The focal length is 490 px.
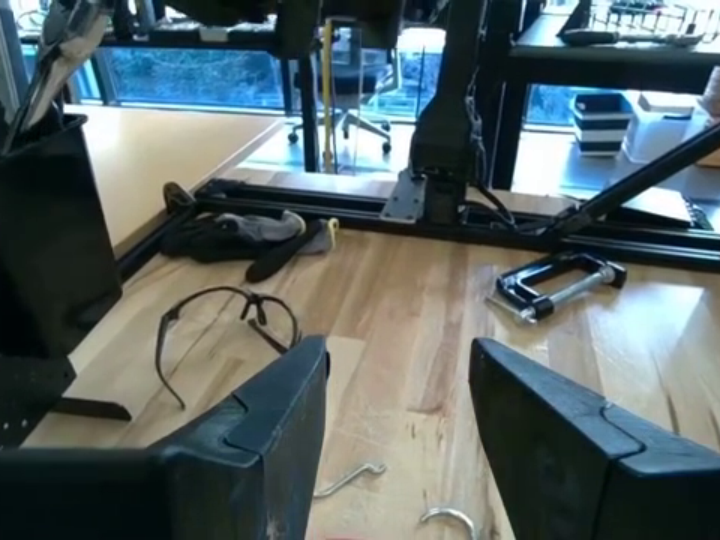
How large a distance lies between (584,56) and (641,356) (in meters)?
0.543

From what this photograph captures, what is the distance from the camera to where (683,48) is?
780 millimetres

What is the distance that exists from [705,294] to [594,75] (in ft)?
1.412

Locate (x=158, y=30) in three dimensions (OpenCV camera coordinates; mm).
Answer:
(-807, -954, 1901)

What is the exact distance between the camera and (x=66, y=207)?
11.07 inches

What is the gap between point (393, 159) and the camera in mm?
3113

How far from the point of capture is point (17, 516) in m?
0.036

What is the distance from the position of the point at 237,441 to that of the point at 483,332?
476 millimetres

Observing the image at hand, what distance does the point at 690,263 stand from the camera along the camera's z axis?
605mm

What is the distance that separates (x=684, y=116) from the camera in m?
2.675

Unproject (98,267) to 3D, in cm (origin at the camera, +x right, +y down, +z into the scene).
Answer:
(-17.4, -0.1, 31.4)

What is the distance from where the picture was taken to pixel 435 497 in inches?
14.09

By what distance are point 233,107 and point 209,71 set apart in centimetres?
28.9

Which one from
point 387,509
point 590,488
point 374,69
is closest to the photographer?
point 590,488

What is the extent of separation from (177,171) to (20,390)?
598 mm

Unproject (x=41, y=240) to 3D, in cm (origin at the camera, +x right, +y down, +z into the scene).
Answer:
(-18.3, -1.7, 26.9)

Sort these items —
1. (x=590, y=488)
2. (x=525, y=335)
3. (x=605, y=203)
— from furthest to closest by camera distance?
(x=605, y=203), (x=525, y=335), (x=590, y=488)

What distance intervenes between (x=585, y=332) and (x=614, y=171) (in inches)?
102.33

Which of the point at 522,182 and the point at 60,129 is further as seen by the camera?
the point at 522,182

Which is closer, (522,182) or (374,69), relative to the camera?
(522,182)

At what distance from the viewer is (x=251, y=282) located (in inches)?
23.11

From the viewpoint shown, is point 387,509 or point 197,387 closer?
point 387,509

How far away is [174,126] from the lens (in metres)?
1.125
